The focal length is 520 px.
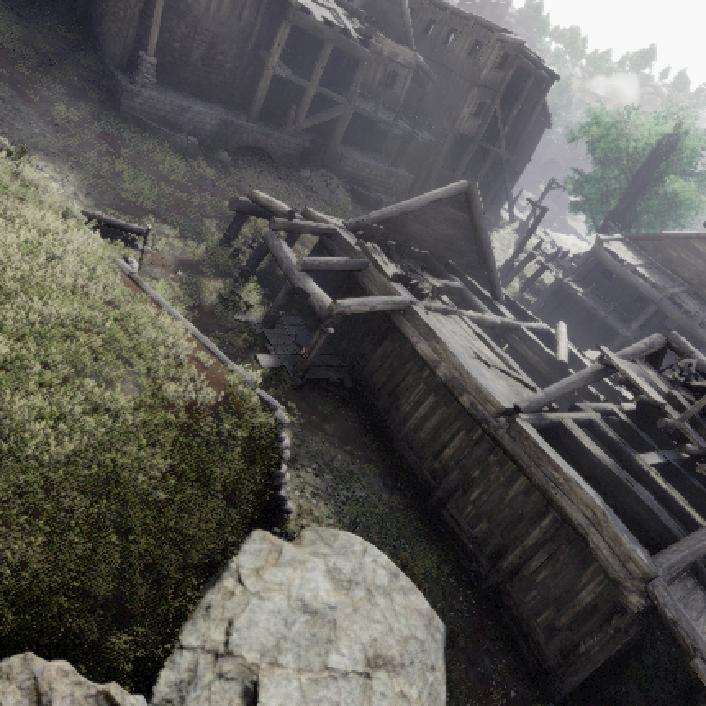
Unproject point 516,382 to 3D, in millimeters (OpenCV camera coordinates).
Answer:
(4743, 872, 14904)

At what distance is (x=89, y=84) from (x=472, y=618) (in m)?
24.0

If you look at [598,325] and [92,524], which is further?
[598,325]

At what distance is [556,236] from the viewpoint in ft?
164

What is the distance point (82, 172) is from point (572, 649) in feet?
65.2

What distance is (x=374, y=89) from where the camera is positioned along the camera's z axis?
1178 inches

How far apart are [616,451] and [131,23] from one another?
2395 cm

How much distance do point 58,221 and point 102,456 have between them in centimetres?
504

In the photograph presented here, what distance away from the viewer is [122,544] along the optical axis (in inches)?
287

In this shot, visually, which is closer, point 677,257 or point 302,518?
point 302,518

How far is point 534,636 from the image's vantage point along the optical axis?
11.4 m

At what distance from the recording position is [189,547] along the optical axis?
8338 mm

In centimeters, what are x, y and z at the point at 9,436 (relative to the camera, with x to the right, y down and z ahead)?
(-426, 105, 662)

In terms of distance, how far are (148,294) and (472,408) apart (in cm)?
804

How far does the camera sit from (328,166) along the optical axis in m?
28.6

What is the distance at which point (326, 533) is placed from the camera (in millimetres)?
11043

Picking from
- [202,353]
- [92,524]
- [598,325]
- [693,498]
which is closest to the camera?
[92,524]

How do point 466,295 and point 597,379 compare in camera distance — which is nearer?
point 597,379

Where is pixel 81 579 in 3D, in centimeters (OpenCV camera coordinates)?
(-347, 291, 669)

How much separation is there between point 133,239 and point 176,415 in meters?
10.2

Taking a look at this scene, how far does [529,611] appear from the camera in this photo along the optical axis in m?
11.6

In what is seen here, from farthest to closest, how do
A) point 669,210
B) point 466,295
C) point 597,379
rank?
point 669,210
point 466,295
point 597,379

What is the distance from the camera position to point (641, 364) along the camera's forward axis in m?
13.9
